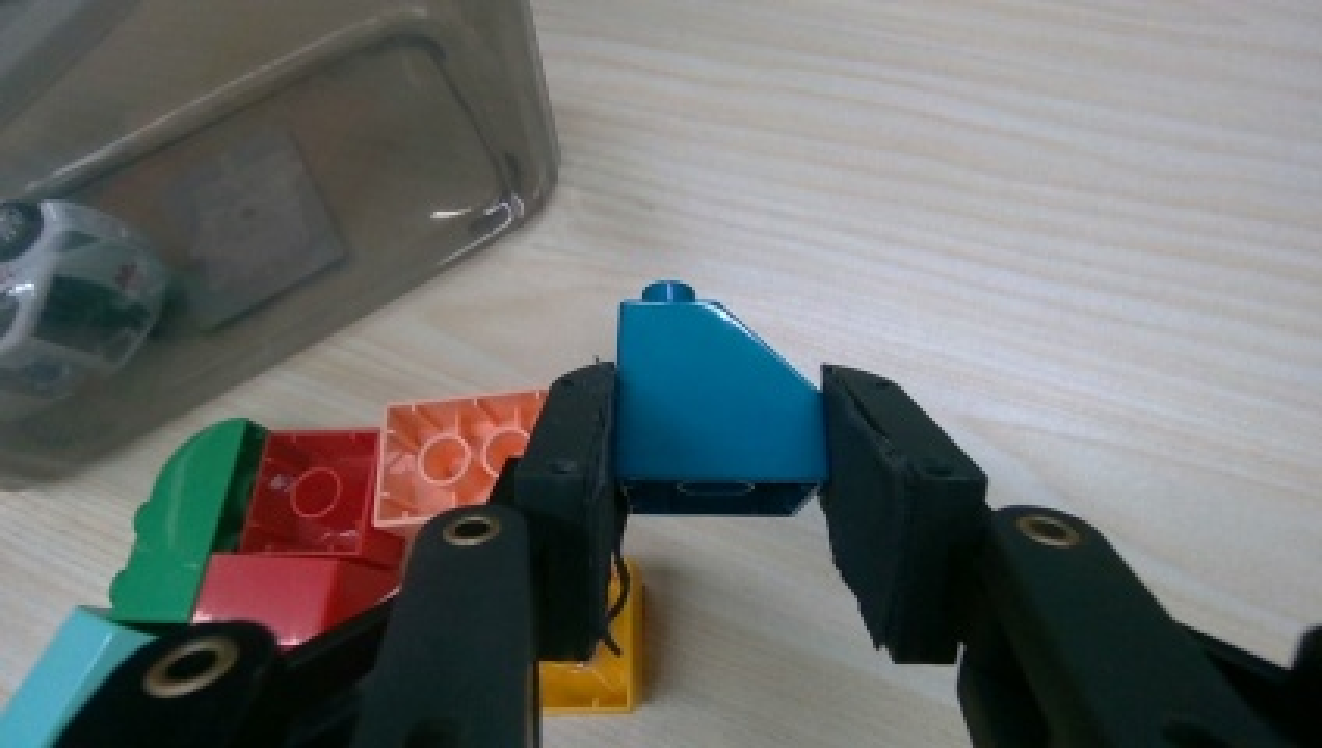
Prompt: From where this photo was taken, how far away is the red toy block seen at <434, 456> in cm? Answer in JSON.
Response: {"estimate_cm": 17.0}

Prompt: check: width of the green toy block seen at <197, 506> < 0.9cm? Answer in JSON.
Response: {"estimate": false}

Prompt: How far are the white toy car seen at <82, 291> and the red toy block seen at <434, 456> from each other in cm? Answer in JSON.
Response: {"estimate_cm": 11.4}

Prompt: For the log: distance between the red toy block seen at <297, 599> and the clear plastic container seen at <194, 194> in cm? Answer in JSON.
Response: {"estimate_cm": 17.0}

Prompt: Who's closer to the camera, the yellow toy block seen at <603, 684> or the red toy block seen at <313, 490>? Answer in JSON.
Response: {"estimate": "yellow toy block"}

